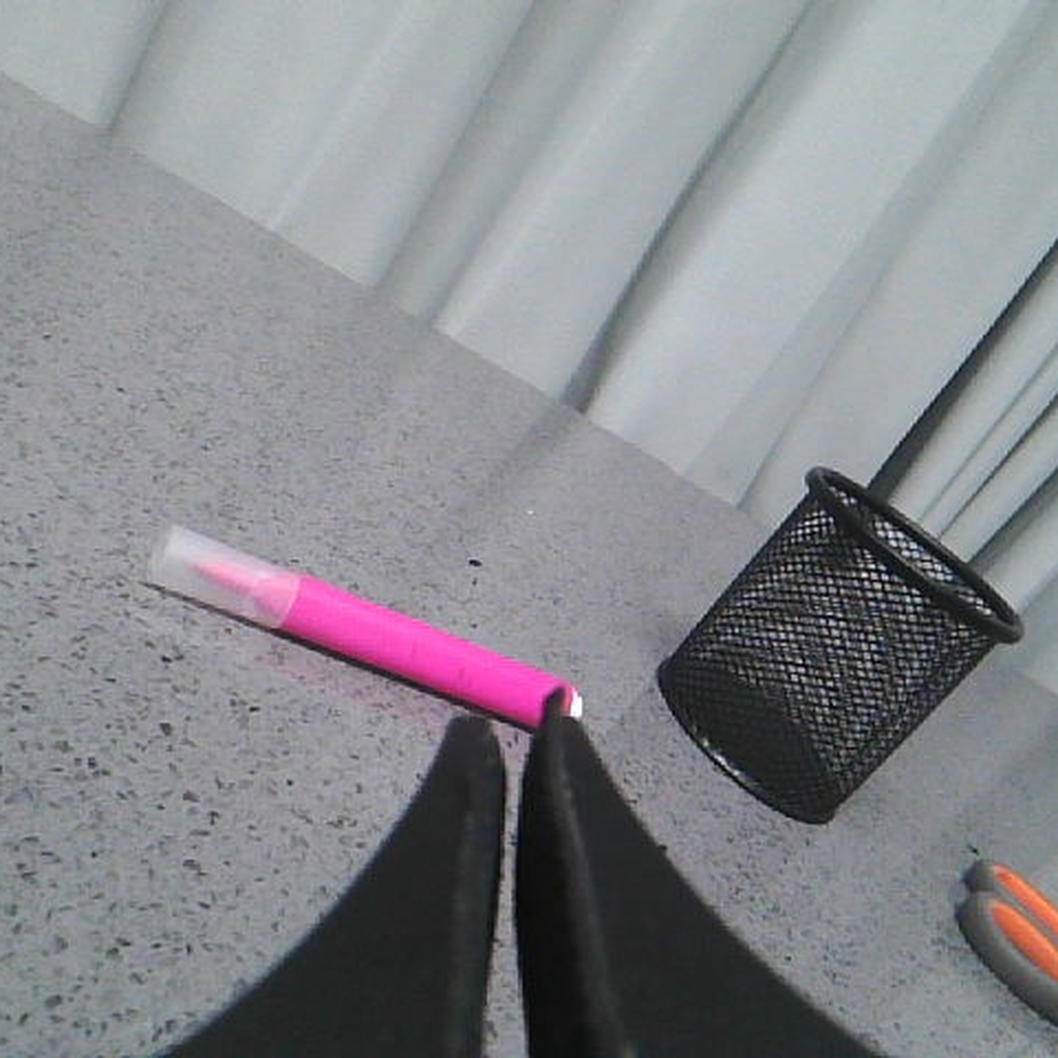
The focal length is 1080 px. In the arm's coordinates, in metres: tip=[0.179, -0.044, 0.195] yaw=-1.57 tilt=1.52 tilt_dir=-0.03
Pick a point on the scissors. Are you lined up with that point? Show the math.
Scissors: at (1015, 926)
Where the gripper would land if it went straight down: below the image
Offset right in the image ≈ 0.264 m
Offset up in the image ≈ 0.192 m
Image right, in the arm's axes = (cos(yaw), sin(yaw)) = (cos(-1.57), sin(-1.57)) = (0.001, -1.000)
Image up, in the arm's axes = (-sin(yaw), cos(yaw)) = (1.000, 0.001)
Move = offset right × image right + offset up × image up = 0.264 × (0.001, -1.000) + 0.192 × (1.000, 0.001) = (0.192, -0.264) m
Goal = tip + move = (0.179, -0.044) + (0.192, -0.264) = (0.371, -0.308) m
Distance to move = √(0.192² + (-0.264)²) = 0.326 m
Lined up (within 0.02 m)? 0.326 ≥ 0.02, so no
